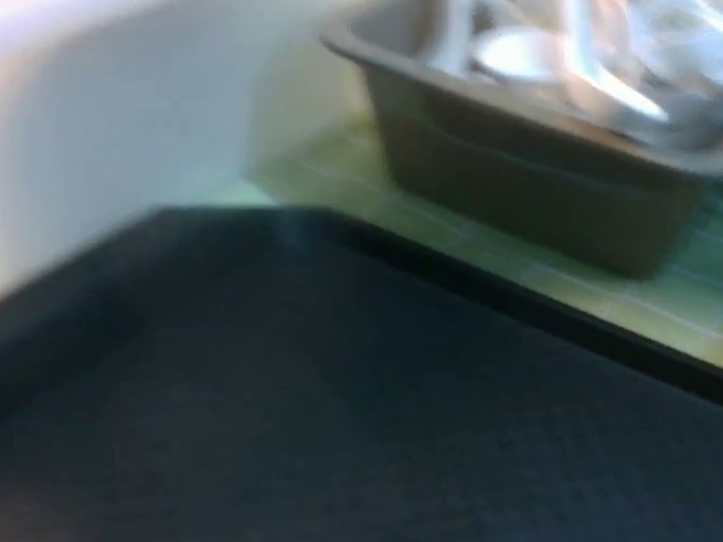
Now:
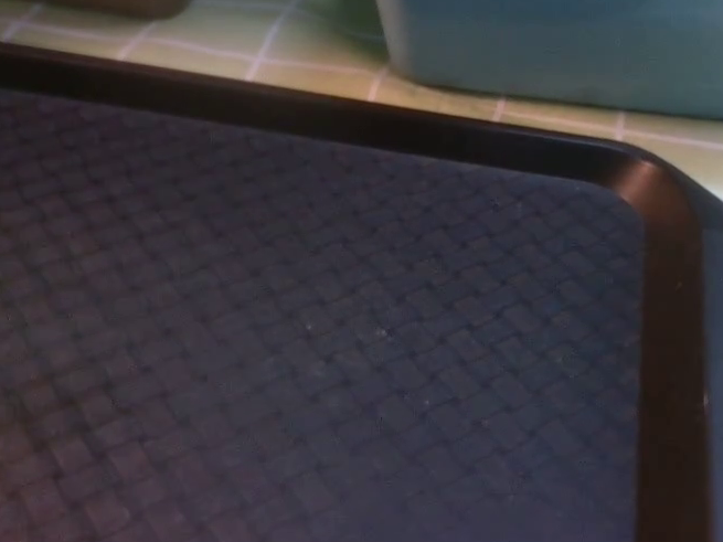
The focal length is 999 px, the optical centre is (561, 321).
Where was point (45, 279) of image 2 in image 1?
[529, 494]
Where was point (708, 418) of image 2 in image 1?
out of view
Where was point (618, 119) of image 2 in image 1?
out of view
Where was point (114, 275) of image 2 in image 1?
[575, 503]
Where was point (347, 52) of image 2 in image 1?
out of view
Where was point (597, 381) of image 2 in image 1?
out of view
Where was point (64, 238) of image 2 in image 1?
[546, 462]
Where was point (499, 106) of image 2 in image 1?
out of view
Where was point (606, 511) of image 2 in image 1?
out of view
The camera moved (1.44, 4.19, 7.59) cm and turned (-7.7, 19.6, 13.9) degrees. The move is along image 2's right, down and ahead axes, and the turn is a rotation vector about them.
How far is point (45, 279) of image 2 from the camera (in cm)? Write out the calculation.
In image 1: (529, 494)
Lens distortion: small
Corrected for the turn = (529, 494) rotated by (7.7, -19.6, -13.9) degrees = (205, 411)
Parallax in x = 205 - 45 = 160 px
Pixels from centre = 205 - 561 = -356 px
Depth = (focal length * move right - pixels from centre * move ahead) / parallax = (999 * 1.44 - (-356) * 7.59) / 160 = (1438.56 - (-2702.04)) / 160 = 4140.6 / 160 = 25.9 cm
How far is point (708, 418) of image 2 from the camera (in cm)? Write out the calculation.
In image 1: out of view, so can't triangulate
Estimated depth: about 23.6 cm
